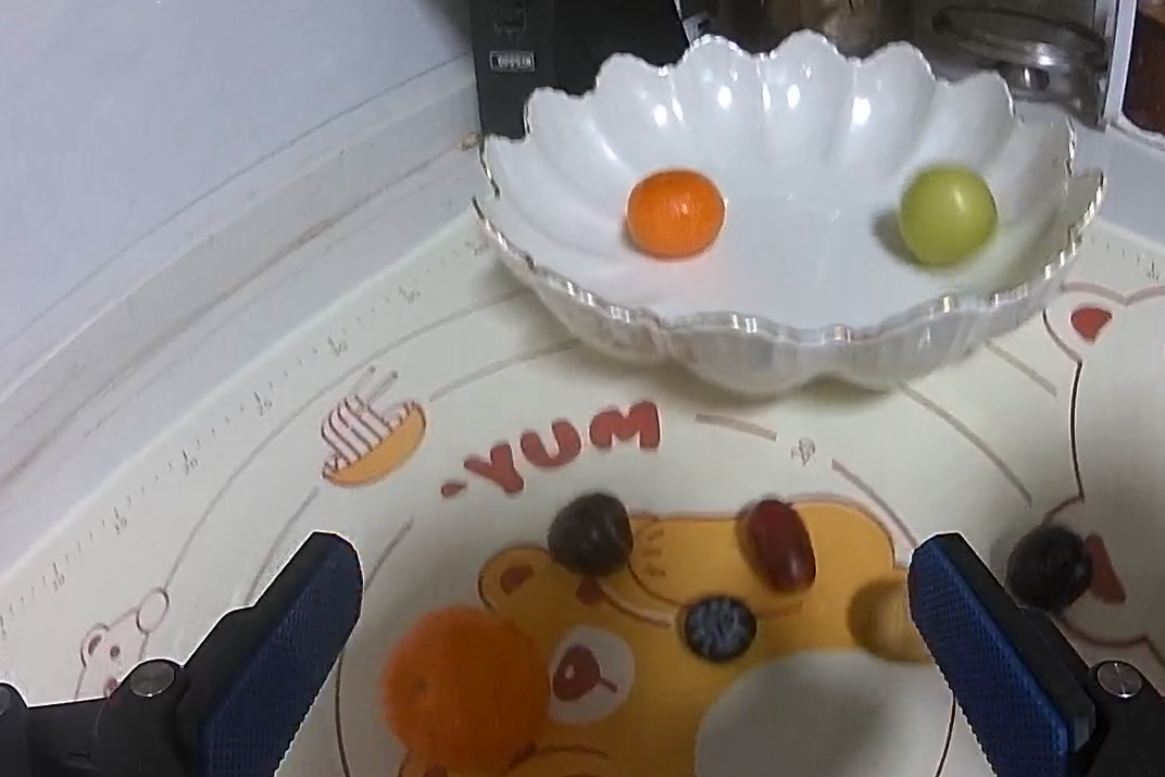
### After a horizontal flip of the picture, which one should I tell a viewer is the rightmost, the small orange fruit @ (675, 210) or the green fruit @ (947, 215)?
The small orange fruit.

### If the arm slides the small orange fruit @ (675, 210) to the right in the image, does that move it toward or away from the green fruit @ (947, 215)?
Toward.

